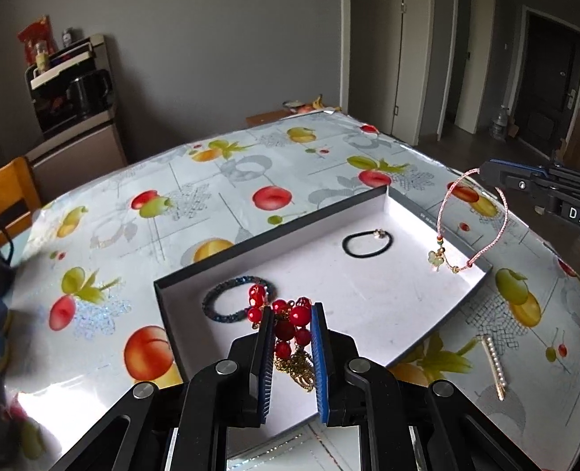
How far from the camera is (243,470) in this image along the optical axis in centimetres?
14.7

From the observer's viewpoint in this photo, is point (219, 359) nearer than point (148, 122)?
Yes

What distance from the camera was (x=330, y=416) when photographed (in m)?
0.059

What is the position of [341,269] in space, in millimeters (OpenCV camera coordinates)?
(54, 36, 284)

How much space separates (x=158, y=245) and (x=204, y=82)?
3.849 ft

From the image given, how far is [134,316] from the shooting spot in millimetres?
252

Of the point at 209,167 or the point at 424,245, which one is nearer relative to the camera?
the point at 424,245

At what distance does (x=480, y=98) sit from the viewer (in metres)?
2.264

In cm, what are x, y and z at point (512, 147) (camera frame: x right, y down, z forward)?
(270.6, -111.6, 240.3)

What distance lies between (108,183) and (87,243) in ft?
0.604

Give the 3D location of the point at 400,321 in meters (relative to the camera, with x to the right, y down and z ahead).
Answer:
(0.104, 0.080, 0.234)

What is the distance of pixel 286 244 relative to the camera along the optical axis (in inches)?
11.68

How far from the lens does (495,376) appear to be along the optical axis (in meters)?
0.179

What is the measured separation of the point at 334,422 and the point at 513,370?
9.93 inches

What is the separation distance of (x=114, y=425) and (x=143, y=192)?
17.89 inches

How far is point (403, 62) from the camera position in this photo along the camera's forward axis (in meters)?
1.867

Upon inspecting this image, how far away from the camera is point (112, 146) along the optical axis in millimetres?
828

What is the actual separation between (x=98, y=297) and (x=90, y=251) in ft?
0.328

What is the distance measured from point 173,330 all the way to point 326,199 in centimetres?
26.1

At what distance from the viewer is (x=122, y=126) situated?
1055 mm

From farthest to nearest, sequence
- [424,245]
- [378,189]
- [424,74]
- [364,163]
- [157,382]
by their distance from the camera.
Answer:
[424,74]
[364,163]
[378,189]
[424,245]
[157,382]

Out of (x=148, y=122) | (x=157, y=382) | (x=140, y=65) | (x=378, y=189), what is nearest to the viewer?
(x=157, y=382)

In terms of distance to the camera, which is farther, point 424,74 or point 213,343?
point 424,74
